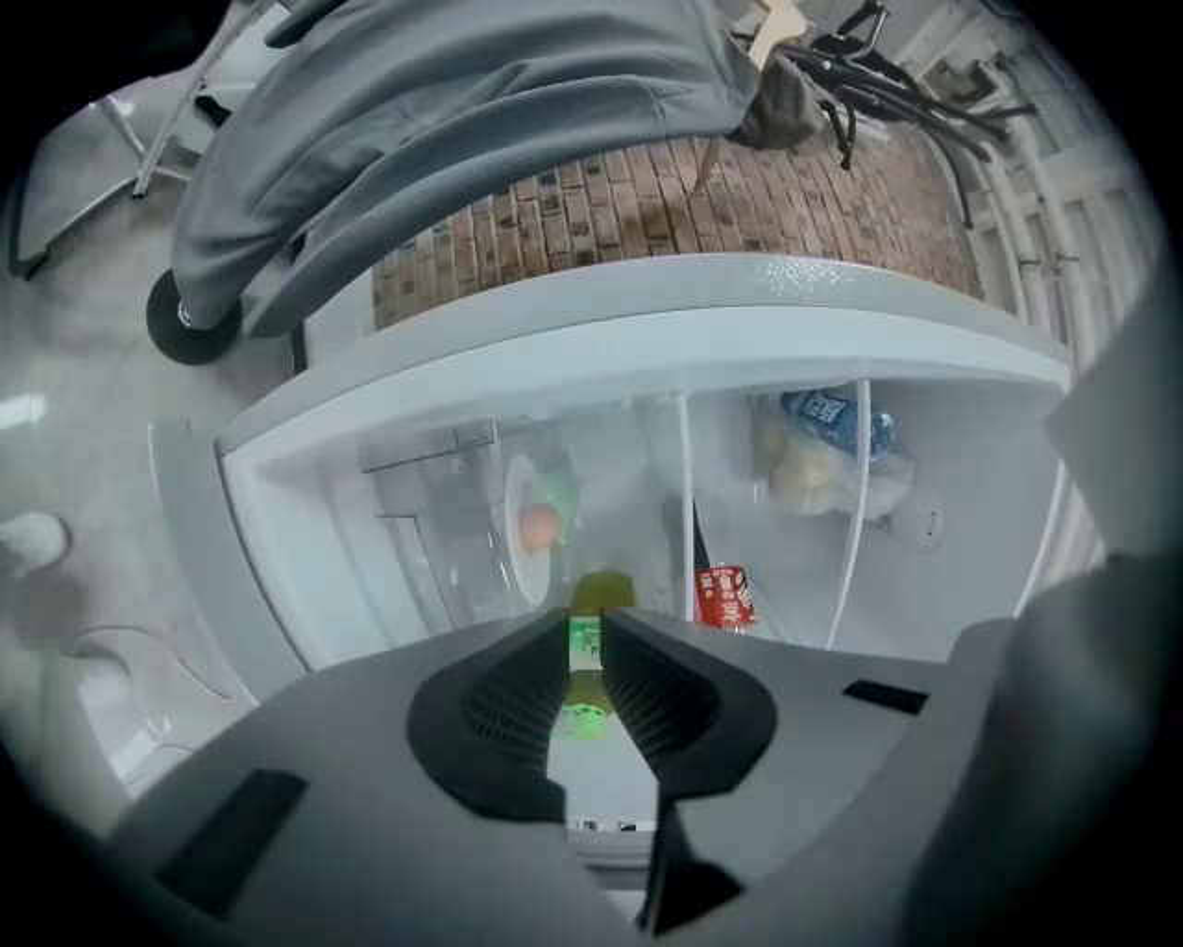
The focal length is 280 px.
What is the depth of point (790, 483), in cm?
37.5
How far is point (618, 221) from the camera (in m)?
0.518
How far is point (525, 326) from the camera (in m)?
0.087
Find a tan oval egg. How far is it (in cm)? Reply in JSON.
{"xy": [540, 524], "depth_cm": 26.2}
